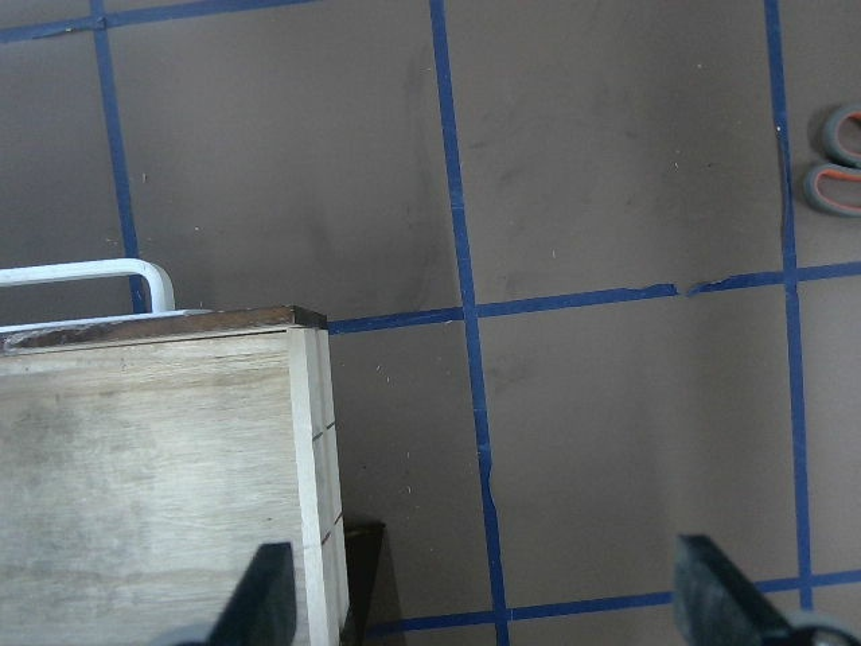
In the end effector's frame, where vertically is the scissors near (838,151) compared with the gripper's line of pointing?
Offset is 15.1 centimeters up.
find the forward offset of the scissors near (838,151) from the fingertips along the gripper's pointing direction
Still 30.0 centimeters.
From the wrist camera view, is the scissors near (838,151) on the gripper's left side? Answer yes or no.
no
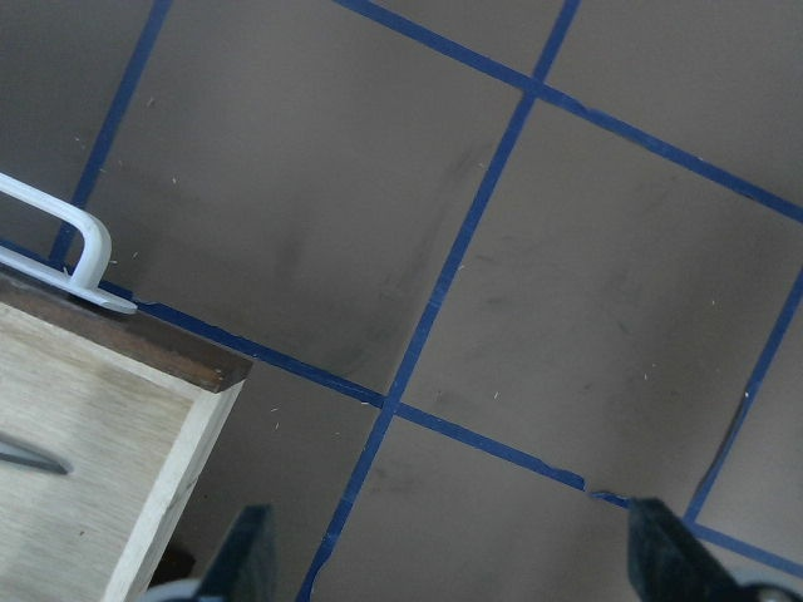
find the forward offset of the scissors near (15,452) from the fingertips along the gripper's pointing direction
Still 11.1 centimeters.
From the wrist camera view, is the scissors near (15,452) on the gripper's left side? Answer yes or no.
yes
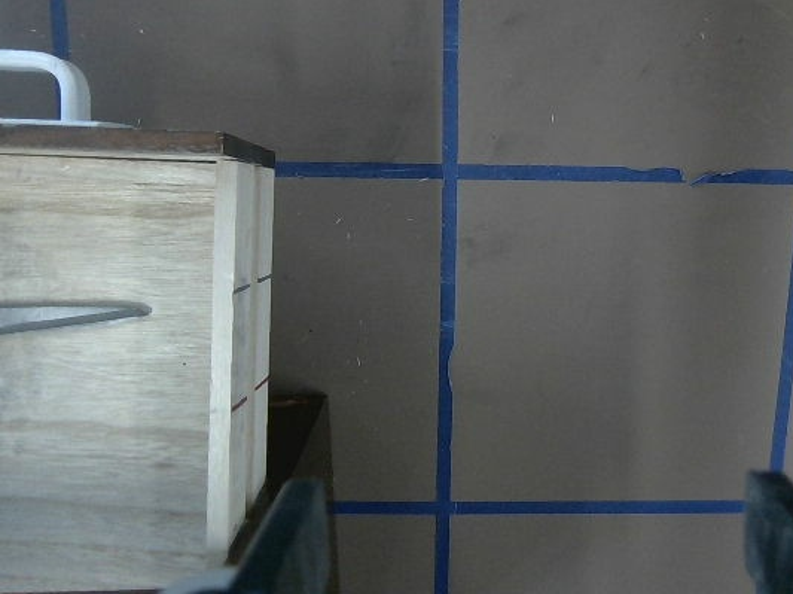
find the forward offset of the scissors near (18,317) from the fingertips along the gripper's pointing direction
Still 17.7 centimeters.
From the wrist camera view, is the scissors near (18,317) on the gripper's left side? Answer yes or no.
yes
